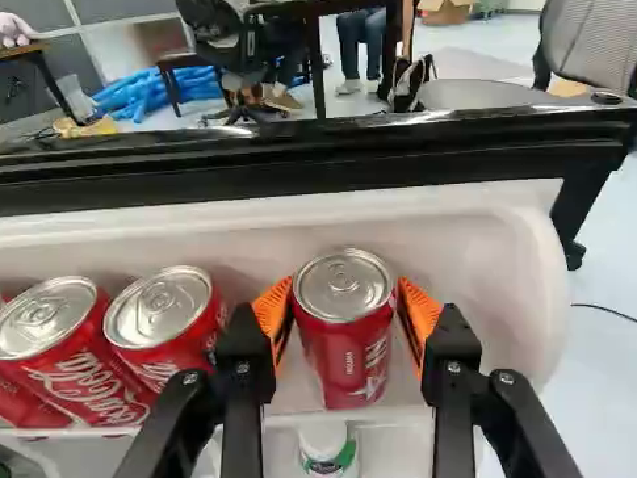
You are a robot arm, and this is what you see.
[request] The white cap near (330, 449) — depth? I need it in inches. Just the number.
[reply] 10.3
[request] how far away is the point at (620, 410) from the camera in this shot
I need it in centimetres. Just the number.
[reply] 71.2
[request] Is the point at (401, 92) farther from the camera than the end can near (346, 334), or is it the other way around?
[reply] point at (401, 92)
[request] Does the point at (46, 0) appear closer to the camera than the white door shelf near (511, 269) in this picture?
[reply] no
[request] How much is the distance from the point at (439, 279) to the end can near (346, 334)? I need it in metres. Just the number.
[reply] 0.083
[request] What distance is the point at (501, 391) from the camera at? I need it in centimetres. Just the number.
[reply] 11.1
